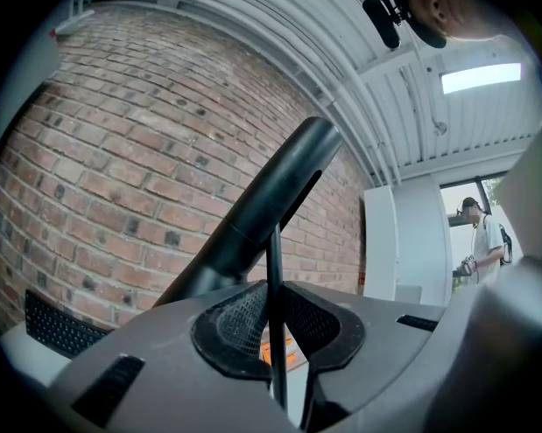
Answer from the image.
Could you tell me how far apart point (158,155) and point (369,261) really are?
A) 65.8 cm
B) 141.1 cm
B)
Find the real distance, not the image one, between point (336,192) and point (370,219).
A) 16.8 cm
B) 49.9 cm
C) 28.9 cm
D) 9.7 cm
B)
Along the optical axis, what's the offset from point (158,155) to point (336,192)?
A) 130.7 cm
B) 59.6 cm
B)
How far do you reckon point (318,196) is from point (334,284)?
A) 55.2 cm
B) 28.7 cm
A)
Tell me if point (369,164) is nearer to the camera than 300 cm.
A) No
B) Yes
B)
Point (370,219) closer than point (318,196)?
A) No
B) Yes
A)
